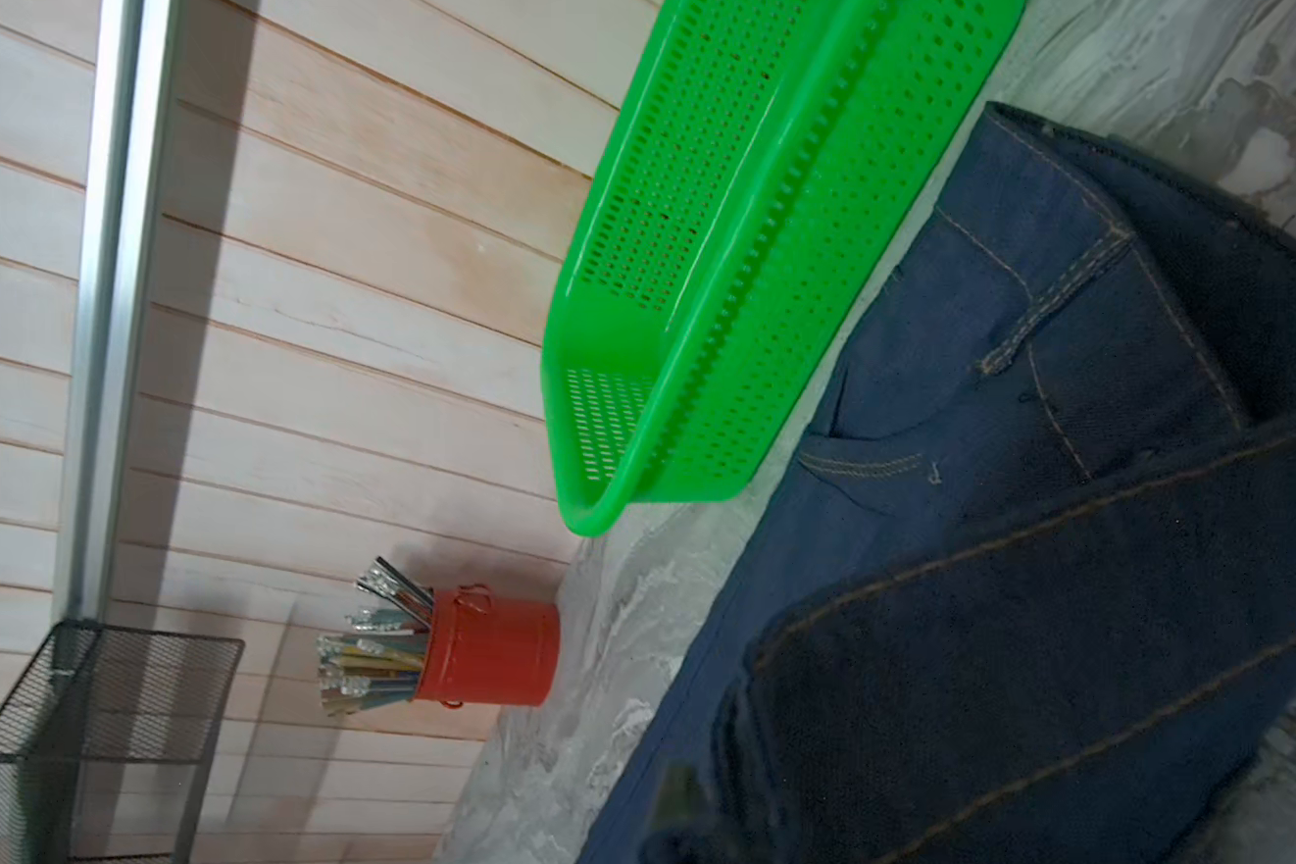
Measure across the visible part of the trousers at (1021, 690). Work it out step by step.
Physical span ≈ 22.9 cm
Edges: (748, 545), (1229, 802)
Span in the image = √((1229 - 748)² + (802 - 545)²) = 545 px
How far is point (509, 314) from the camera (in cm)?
53.9
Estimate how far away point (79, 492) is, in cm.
47.5
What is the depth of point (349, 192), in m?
0.467
